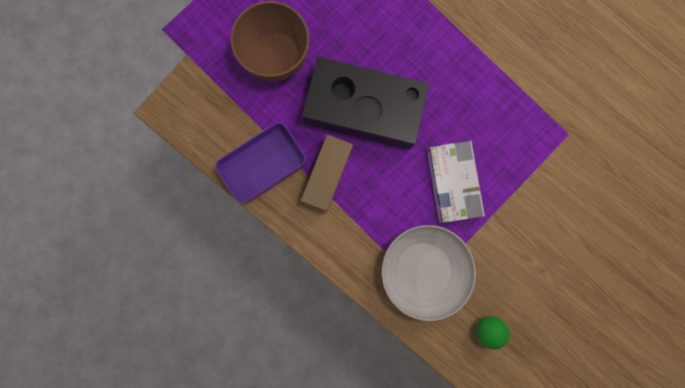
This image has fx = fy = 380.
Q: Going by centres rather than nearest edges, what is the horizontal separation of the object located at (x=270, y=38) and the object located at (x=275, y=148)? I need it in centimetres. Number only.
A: 16.2
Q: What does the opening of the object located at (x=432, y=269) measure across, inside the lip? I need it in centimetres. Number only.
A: 12.3
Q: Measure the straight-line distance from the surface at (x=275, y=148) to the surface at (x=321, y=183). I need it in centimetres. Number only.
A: 9.2
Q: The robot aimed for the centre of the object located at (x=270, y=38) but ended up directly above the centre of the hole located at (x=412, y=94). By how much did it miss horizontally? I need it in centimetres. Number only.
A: 20.5
